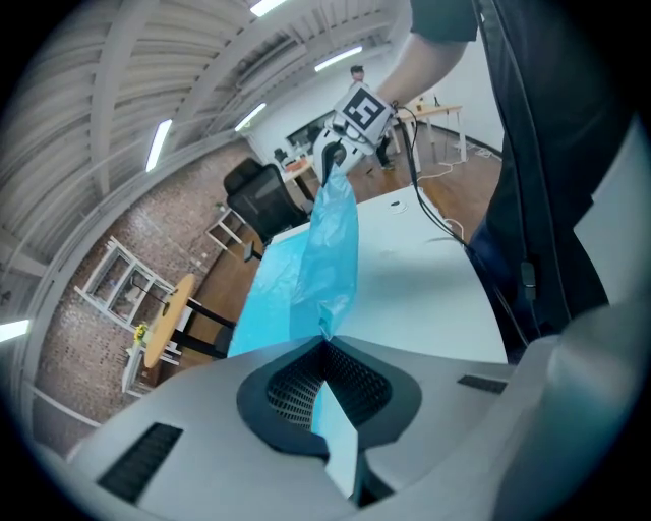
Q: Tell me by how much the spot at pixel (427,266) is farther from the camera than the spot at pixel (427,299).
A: 4 cm
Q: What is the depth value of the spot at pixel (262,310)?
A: 41 cm
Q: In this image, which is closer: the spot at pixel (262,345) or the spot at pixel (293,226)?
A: the spot at pixel (262,345)
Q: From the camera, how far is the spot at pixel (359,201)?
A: 198 cm
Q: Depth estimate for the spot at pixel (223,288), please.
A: 235 cm
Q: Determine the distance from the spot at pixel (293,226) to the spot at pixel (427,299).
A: 125 cm
